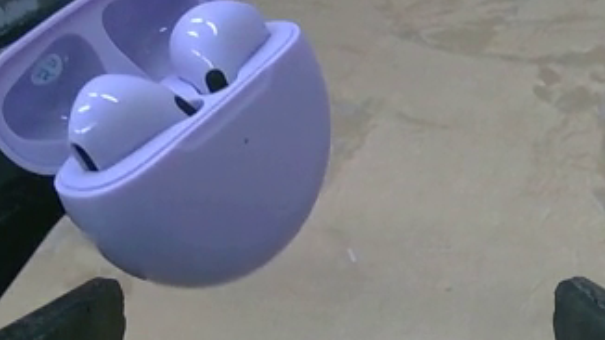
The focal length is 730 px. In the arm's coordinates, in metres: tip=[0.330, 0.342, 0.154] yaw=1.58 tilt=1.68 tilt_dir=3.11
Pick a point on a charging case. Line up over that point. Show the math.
Charging case: at (201, 207)
Where the gripper would land: (337, 295)
Gap right in the picture: about -0.004 m
Gap up in the picture: about -0.017 m (measured in the arm's xy plane; from this camera angle, the point appears above the landing spot)
Picture right, in the arm's axes = (cos(yaw), sin(yaw)) = (cos(1.58), sin(1.58)) = (-0.009, 1.000)
Picture up, in the arm's axes = (-sin(yaw), cos(yaw)) = (-1.000, -0.009)
Move = gap right * picture right + gap up * picture up = -0.004 * (-0.009, 1.000) + (-0.017) * (-1.000, -0.009) = (0.017, -0.004) m
Goal = tip + move = (0.330, 0.342) + (0.017, -0.004) = (0.347, 0.338) m
Distance to move = sqrt(0.017^2 + (-0.004)^2) = 0.017 m
Already lined up (within 0.02 m)? 0.017 < 0.02, so yes
